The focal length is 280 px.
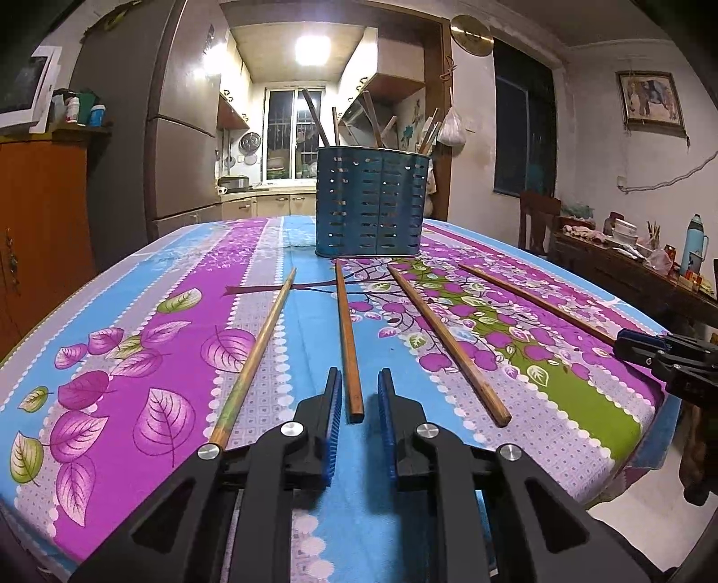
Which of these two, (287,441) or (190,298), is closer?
(287,441)

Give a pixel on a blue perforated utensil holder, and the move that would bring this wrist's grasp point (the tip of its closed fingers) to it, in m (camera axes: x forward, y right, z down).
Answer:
(369, 202), offset (0.190, 0.014, -0.160)

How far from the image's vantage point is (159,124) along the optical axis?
54.8 centimetres

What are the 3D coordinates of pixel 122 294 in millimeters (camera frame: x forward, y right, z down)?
(218, -254, -12)

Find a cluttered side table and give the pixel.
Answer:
(628, 265)

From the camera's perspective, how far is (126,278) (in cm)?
26.1

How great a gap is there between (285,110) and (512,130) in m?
2.811

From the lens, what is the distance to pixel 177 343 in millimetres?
154

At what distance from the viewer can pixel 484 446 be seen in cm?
9.8

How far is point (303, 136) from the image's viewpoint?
10.224 feet

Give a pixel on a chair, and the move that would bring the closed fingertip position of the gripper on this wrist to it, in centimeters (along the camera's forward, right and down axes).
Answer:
(539, 220), offset (153.7, 135.0, -66.9)

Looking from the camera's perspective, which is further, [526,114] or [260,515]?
[526,114]

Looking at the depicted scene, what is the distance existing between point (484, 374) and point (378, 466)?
86 mm

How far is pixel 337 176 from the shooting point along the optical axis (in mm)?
300

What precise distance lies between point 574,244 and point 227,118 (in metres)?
3.081

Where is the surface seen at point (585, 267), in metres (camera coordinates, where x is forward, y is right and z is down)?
(0.871, 0.969, -0.162)

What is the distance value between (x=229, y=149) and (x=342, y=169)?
3472mm

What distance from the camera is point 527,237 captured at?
1722 mm

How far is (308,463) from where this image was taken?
0.066 meters

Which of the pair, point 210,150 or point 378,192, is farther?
point 210,150
